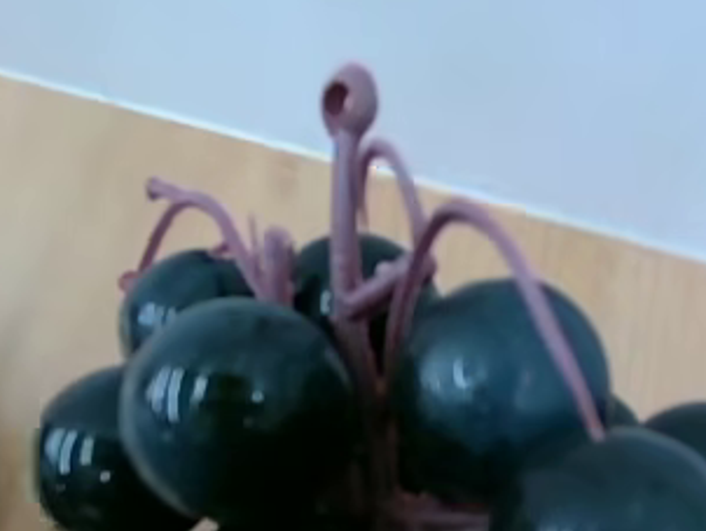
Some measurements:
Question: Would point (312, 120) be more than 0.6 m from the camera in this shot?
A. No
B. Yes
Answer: A. No

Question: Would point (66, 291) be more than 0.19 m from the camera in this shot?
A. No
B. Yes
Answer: B. Yes

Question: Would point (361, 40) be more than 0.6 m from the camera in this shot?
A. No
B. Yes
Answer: A. No

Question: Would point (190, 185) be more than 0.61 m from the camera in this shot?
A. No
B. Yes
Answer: A. No

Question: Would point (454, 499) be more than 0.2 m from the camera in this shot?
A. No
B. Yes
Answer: A. No

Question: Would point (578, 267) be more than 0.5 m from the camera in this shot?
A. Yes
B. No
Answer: B. No

